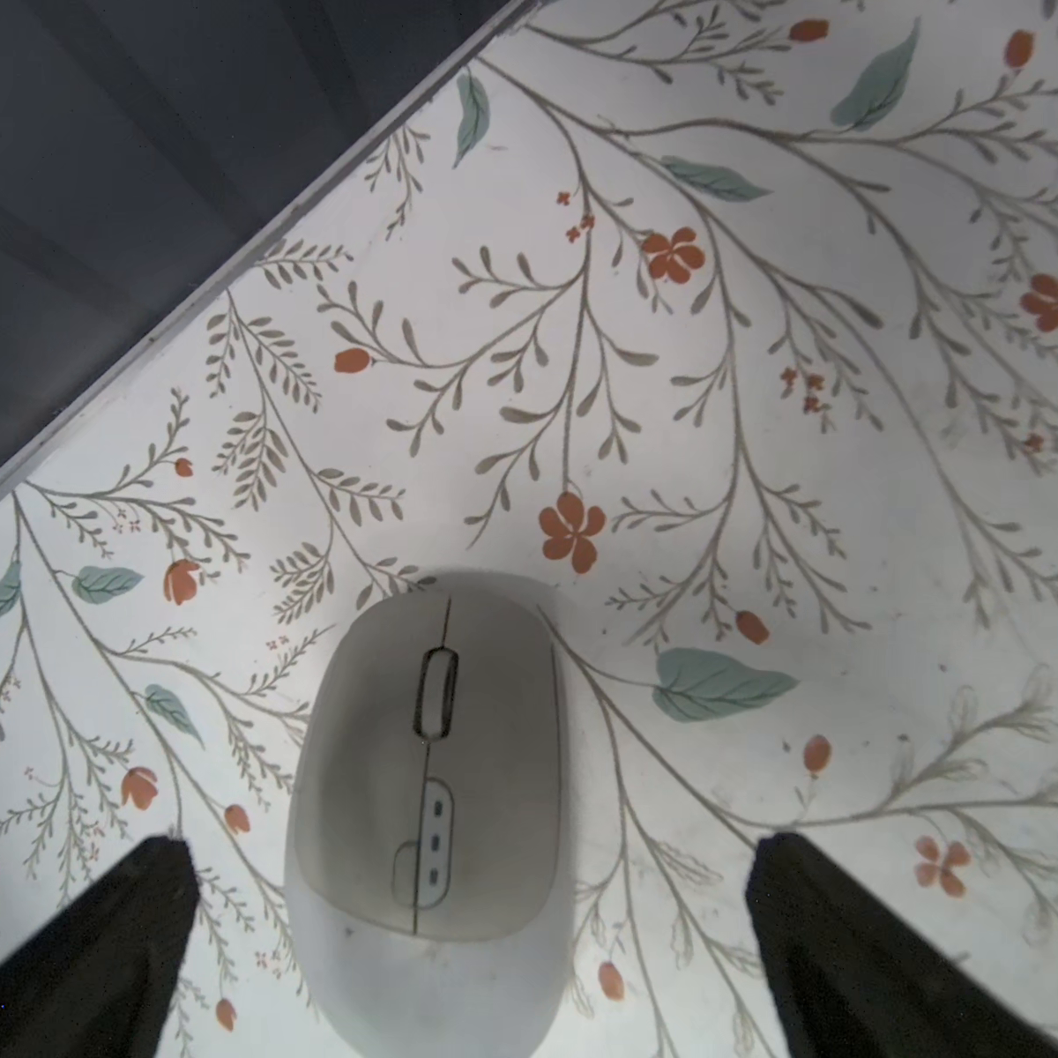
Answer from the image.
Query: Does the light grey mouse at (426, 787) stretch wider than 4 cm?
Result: yes
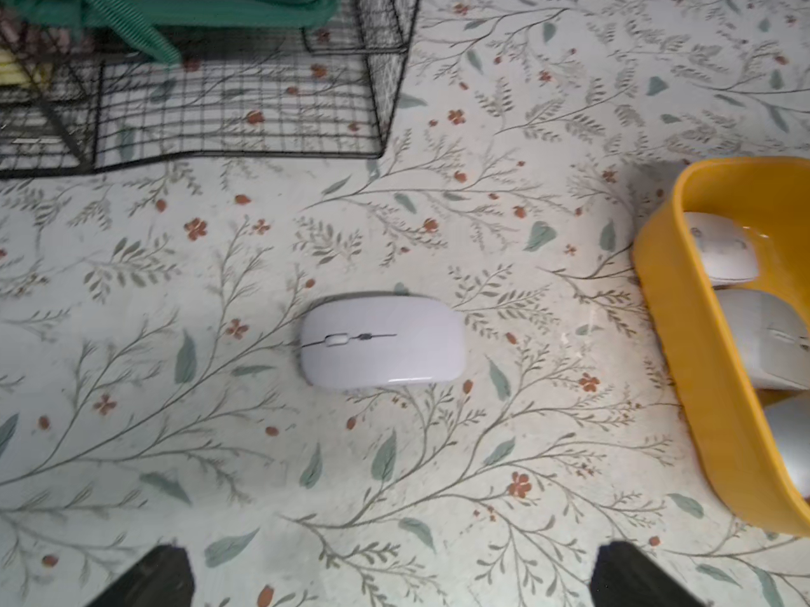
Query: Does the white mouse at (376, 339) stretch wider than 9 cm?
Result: no
